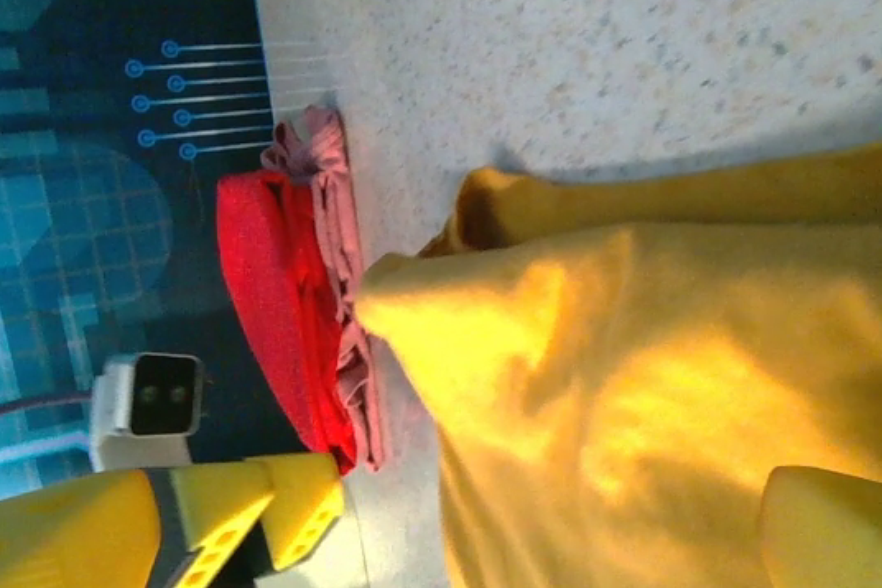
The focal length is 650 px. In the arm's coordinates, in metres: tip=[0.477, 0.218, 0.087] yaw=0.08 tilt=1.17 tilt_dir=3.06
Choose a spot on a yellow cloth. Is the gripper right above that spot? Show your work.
Yellow cloth: at (617, 378)
Going straight down, the gripper lands at: (730, 420)
Gap right in the picture: about -0.023 m
Gap up in the picture: about -0.002 m
Picture right, in the arm's axes = (cos(yaw), sin(yaw)) = (cos(0.08), sin(0.08)) = (0.997, 0.080)
Picture up, in the arm's axes = (-sin(yaw), cos(yaw)) = (-0.080, 0.997)
Move = gap right * picture right + gap up * picture up = -0.023 * (0.997, 0.080) + (-0.002) * (-0.080, 0.997) = (-0.023, -0.004) m
Goal = tip + move = (0.477, 0.218) + (-0.023, -0.004) = (0.454, 0.214) m
Distance to move = sqrt((-0.023)^2 + (-0.004)^2) = 0.023 m
Lined up (within 0.02 m)? 0.023 >= 0.02, so no
